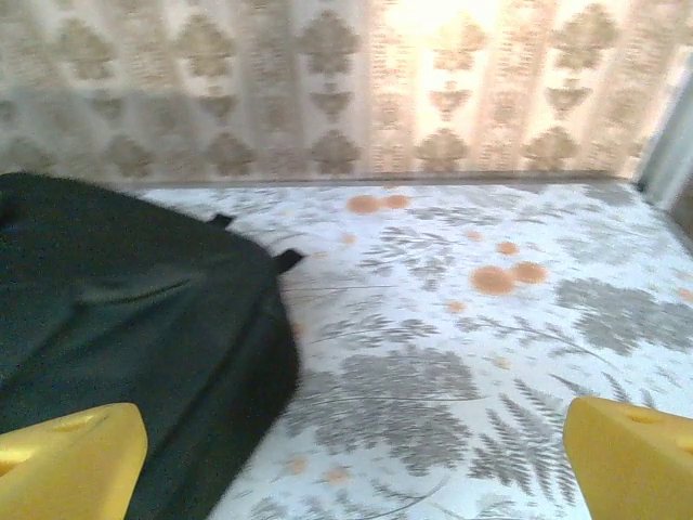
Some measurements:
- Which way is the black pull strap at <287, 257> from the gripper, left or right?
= left
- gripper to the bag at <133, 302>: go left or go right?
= left
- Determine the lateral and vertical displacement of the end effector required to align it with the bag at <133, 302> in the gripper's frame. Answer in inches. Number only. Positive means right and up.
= (-5.1, -2.2)
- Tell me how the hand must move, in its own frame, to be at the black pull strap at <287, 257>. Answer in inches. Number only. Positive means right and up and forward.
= (-2.5, -4.5, 13.3)
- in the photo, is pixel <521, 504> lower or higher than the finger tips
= Lower.
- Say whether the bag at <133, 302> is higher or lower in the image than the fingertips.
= Higher.
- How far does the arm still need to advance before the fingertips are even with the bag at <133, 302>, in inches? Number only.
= 5.8
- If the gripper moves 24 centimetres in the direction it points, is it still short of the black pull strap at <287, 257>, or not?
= Yep.
